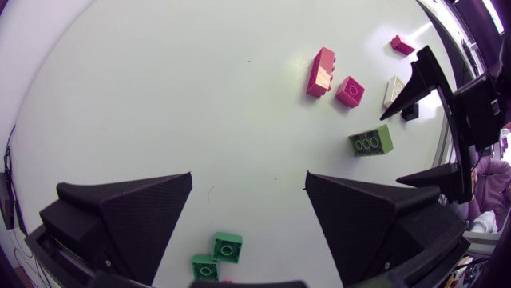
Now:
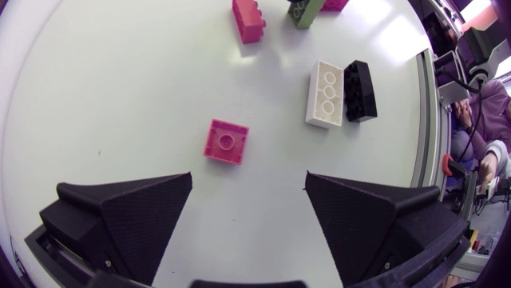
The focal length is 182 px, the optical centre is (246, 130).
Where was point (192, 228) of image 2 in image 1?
[312, 140]
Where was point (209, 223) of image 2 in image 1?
[324, 140]
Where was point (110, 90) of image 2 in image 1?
[270, 28]
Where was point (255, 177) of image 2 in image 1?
[356, 121]
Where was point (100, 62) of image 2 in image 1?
[258, 6]
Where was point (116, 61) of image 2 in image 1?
[276, 13]
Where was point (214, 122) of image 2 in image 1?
[349, 77]
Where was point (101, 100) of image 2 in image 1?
[260, 30]
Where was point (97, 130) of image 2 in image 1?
[250, 46]
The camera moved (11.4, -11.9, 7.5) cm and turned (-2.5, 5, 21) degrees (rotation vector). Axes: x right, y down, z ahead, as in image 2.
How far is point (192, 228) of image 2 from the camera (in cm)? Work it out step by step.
In image 1: (312, 140)
Lens distortion: too large to triangulate
Estimated depth ≈ 15.3 cm
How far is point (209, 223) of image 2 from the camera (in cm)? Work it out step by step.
In image 1: (324, 140)
Lens distortion: too large to triangulate
Estimated depth ≈ 15.5 cm
